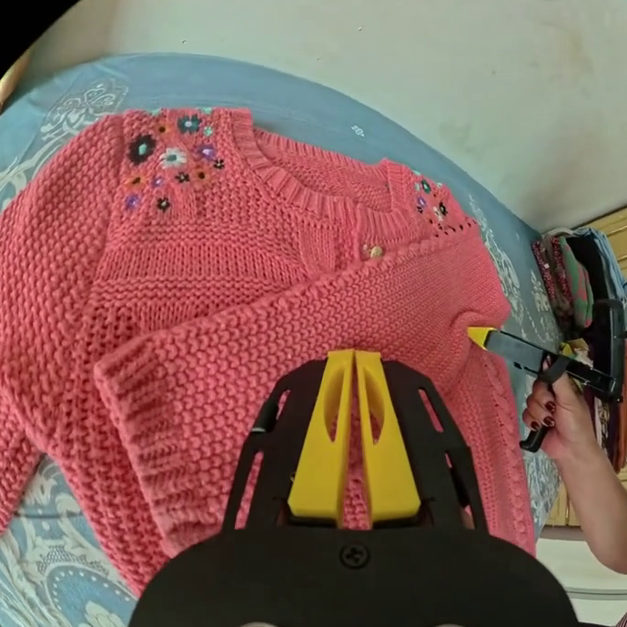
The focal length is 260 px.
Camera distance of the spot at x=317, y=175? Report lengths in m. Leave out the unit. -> 0.310
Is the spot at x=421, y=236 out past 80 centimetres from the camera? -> No.
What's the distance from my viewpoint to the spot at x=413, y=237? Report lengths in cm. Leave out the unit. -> 34.6
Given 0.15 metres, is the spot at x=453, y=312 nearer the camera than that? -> No.
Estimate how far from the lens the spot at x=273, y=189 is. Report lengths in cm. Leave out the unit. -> 25.3
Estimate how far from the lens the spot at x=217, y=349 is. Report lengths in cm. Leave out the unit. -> 16.8
